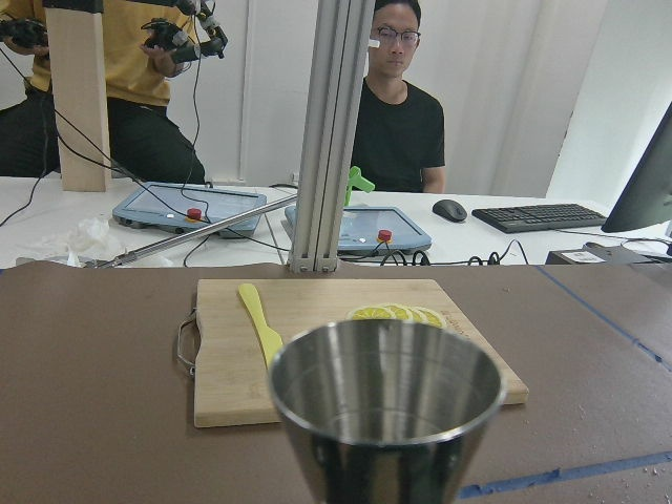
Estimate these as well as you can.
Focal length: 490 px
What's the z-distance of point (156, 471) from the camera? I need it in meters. Maybe 0.374m.
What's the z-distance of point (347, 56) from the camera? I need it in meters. Maybe 0.580m.
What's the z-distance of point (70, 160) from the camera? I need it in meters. Maybe 1.126m.
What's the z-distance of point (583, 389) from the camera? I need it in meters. Maybe 0.543m.
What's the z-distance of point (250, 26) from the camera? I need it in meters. Maybe 2.283m.
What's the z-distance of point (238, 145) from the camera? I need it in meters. Maybe 2.510m.
